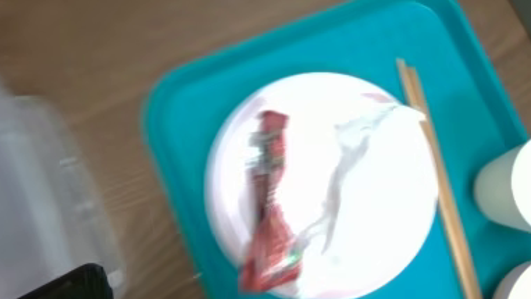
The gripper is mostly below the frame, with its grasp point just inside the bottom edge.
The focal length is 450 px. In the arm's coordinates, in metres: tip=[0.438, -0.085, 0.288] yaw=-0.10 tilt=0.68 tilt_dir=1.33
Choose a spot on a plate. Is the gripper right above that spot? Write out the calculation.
Plate: at (321, 99)
Spot straight below the gripper: (288, 244)
Offset right in the image ~ 0.027 m
Offset up in the image ~ 0.122 m
Image right, in the arm's axes = (cos(yaw), sin(yaw)) = (cos(-0.10), sin(-0.10)) = (0.995, -0.100)
Image up, in the arm's axes = (-sin(yaw), cos(yaw)) = (0.100, 0.995)
Move = offset right * image right + offset up * image up = 0.027 * (0.995, -0.100) + 0.122 * (0.100, 0.995) = (0.039, 0.119) m
New position = tip + move = (0.438, -0.085) + (0.039, 0.119) = (0.477, 0.034) m
Distance to move = sqrt(0.039**2 + 0.119**2) = 0.125 m
Lined up (within 0.02 m)? 0.125 >= 0.02, so no
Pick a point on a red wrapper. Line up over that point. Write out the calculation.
Red wrapper: at (273, 266)
Spot straight below the gripper: (288, 244)
Offset right in the image ~ -0.011 m
Offset up in the image ~ -0.015 m
Image right, in the arm's axes = (cos(yaw), sin(yaw)) = (cos(-0.10), sin(-0.10)) = (0.995, -0.100)
Image up, in the arm's axes = (-sin(yaw), cos(yaw)) = (0.100, 0.995)
Move = offset right * image right + offset up * image up = -0.011 * (0.995, -0.100) + (-0.015) * (0.100, 0.995) = (-0.012, -0.014) m
New position = tip + move = (0.438, -0.085) + (-0.012, -0.014) = (0.426, -0.099) m
Distance to move = sqrt((-0.012)**2 + (-0.014)**2) = 0.018 m
Lined up to begin with (within 0.02 m)? 0.018 < 0.02, so yes
